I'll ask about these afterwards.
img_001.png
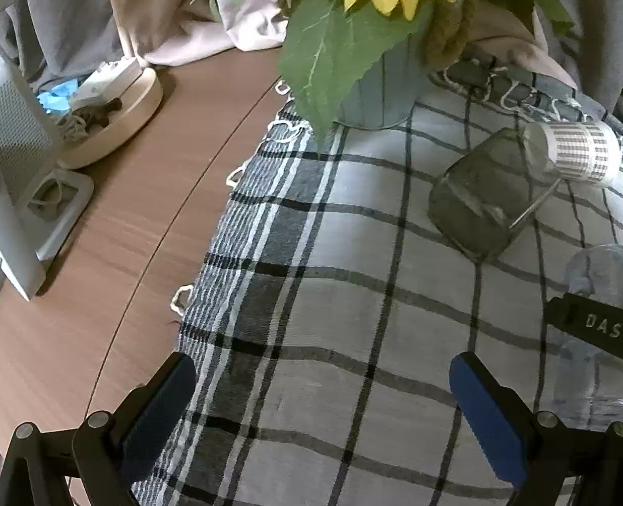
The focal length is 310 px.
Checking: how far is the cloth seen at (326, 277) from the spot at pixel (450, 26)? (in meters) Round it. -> 0.20
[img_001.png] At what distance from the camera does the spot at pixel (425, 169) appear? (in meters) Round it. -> 0.24
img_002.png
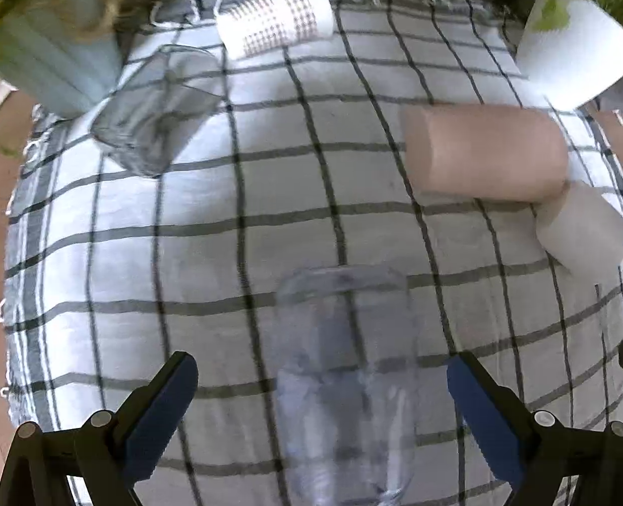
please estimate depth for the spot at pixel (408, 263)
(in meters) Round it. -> 0.20
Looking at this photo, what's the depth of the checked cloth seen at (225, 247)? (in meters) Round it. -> 0.20
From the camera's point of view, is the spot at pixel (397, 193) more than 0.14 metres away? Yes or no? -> yes
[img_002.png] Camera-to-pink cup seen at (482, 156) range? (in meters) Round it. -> 0.16
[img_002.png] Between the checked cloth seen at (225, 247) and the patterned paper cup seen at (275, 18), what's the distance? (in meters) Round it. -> 0.20
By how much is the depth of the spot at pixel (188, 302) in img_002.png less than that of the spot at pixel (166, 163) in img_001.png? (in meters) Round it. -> 0.09
